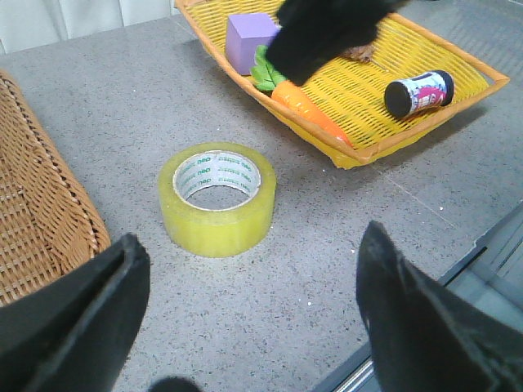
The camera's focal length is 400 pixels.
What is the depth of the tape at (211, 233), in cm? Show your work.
Physical size ≈ 10.1 cm
Opposite edges: (160, 199), (274, 199)
Size in pixels = 274 − 160 = 114 px
Distance = focal length × physical size / size in pixels = 400 × 10.1 / 114 = 35.4 cm
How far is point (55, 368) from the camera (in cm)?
6.8
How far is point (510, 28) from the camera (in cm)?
77.2
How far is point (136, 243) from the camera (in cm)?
9.9
